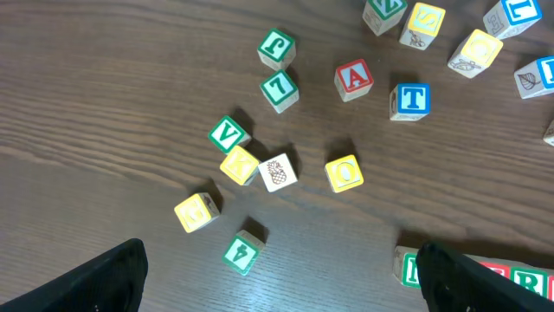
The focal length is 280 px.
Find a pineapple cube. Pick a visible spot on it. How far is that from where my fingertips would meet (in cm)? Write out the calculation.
Where the fingertips would meet: pixel (276, 256), depth: about 9.5 cm
Pineapple cube: pixel (277, 173), depth: about 27.9 cm
Forward = object depth - fingertip depth = 27.9 - 9.5 = 18.4 cm
Right of the fingertips: about -0.1 cm
Down from the fingertips: about -1.7 cm
Distance = sqrt(forward^2 + right^2 + down^2) = sqrt(18.4^2 + (-0.1)^2 + (-1.7)^2) = 18.5 cm
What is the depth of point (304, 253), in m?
0.297
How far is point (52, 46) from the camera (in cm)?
36.2
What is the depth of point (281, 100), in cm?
28.7
